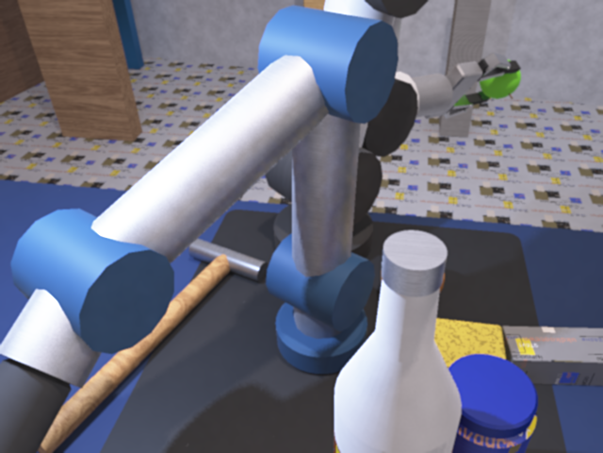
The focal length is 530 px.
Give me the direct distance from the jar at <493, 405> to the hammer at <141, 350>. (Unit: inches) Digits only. 14.4
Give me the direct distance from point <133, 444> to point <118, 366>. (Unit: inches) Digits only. 3.3
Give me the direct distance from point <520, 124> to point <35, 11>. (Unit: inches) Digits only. 83.4
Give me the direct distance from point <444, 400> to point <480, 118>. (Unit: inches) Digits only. 93.4
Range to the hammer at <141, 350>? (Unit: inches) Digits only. 22.5
